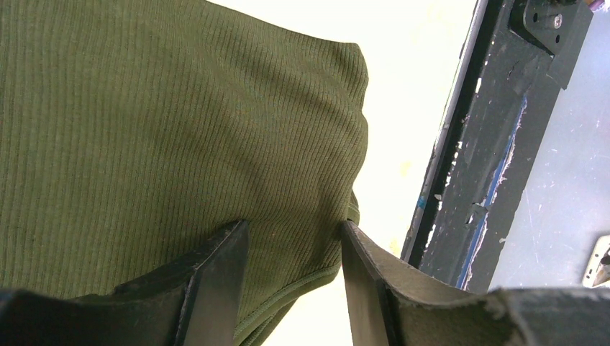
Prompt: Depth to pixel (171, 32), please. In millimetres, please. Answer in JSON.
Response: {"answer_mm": 109}

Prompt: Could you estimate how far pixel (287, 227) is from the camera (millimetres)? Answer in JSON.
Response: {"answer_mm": 151}

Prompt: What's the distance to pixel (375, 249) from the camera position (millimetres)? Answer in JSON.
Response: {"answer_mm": 105}

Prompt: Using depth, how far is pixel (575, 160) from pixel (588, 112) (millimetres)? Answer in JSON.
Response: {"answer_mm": 51}

